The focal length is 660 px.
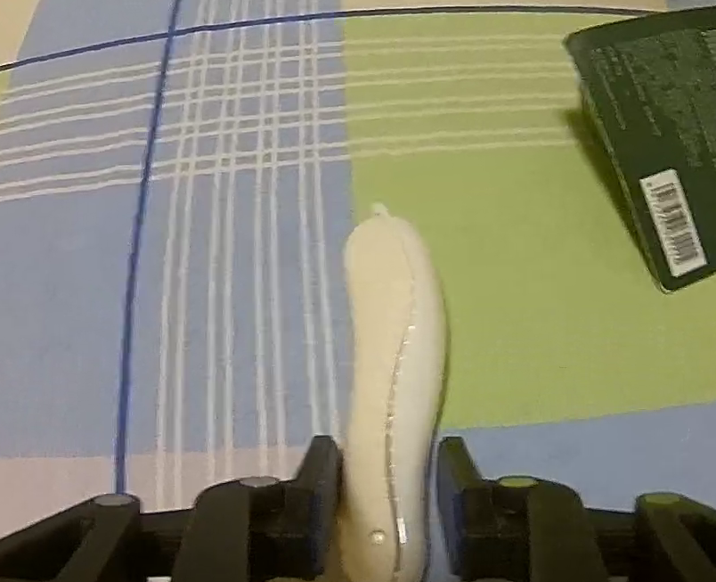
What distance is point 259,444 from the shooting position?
6.83 inches

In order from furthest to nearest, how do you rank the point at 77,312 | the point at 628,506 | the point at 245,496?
the point at 77,312
the point at 628,506
the point at 245,496

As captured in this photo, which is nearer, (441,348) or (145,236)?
(441,348)

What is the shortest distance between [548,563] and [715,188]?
161 mm

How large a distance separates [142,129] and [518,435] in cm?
16.5

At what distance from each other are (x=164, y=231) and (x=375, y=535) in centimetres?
12.1

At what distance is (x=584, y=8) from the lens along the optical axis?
0.816 ft

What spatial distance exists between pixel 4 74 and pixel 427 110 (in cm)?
18.3

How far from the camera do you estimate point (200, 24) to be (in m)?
0.25

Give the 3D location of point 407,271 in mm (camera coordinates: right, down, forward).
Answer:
(13, -5, 172)

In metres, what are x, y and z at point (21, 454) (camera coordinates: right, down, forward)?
(-0.100, 0.048, 0.174)

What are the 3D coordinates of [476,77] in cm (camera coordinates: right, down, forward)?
(4.3, -7.8, 23.2)

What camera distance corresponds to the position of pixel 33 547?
7.9cm

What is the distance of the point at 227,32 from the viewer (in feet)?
0.82

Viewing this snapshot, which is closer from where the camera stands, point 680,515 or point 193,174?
point 680,515

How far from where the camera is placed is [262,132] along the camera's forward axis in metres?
0.22

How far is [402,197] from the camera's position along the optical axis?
0.21m

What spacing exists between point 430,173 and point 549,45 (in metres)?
0.08

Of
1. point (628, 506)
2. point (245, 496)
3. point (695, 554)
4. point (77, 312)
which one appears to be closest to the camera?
point (695, 554)

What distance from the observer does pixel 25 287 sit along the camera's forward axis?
0.657 ft

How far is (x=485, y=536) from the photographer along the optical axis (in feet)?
0.32

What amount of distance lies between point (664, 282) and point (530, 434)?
0.06 meters
